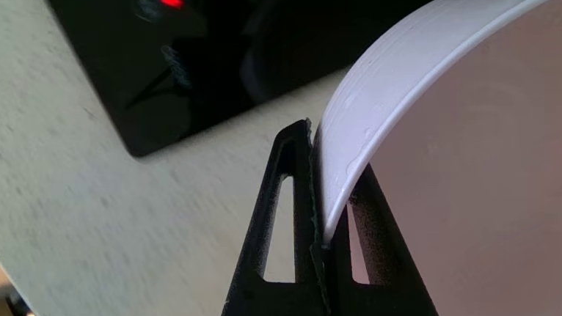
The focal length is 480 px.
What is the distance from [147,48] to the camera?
0.248m

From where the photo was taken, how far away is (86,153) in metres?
0.261

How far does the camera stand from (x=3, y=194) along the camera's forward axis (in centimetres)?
26.1

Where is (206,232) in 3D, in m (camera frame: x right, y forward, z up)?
(-0.045, 0.287, -0.045)

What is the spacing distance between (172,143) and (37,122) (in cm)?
7.3

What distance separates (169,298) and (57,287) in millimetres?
67

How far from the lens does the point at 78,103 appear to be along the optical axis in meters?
0.253

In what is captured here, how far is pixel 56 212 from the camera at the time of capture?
0.882 feet

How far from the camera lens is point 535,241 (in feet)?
0.634

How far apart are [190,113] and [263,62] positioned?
49mm

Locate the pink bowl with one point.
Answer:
(526, 183)

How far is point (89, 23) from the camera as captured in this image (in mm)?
240

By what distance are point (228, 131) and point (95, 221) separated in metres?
0.094

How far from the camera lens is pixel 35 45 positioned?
0.241m

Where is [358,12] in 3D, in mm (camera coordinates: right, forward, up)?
(42, 261, 79)
